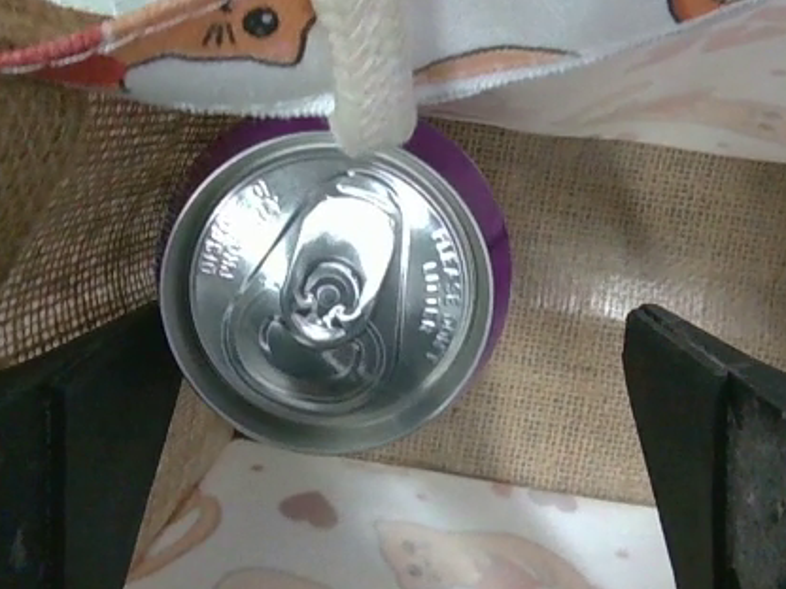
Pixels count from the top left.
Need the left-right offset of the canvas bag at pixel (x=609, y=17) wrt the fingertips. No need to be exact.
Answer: 0.03 meters right
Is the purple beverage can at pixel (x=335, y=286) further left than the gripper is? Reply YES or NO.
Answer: YES
